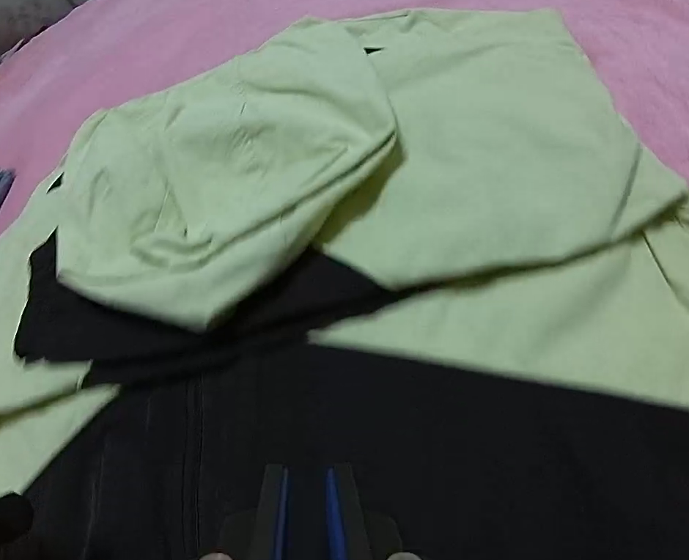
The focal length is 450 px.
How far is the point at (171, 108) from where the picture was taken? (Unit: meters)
0.361 m.
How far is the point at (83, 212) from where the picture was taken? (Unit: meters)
0.319 m.
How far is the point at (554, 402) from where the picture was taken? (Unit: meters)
0.169 m.
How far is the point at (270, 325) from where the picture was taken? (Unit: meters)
0.219 m.
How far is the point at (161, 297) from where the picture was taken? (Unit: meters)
0.219 m.
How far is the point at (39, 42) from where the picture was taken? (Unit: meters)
1.044 m.
